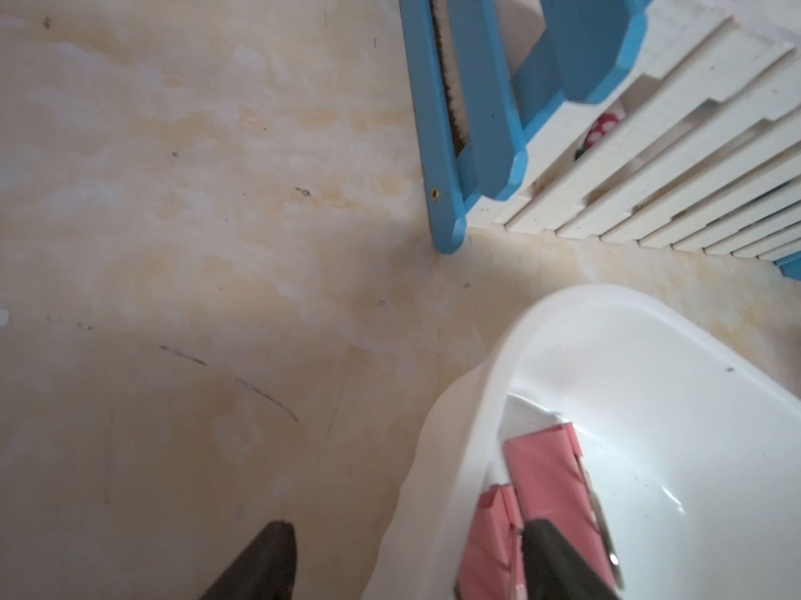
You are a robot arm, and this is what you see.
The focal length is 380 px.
The sideways and vertical offset from the gripper's axis to the crib near (765, 154) is 15.0cm right and 7.9cm up.
Along the camera's viewing axis, the crib near (765, 154) is 15.5cm out.
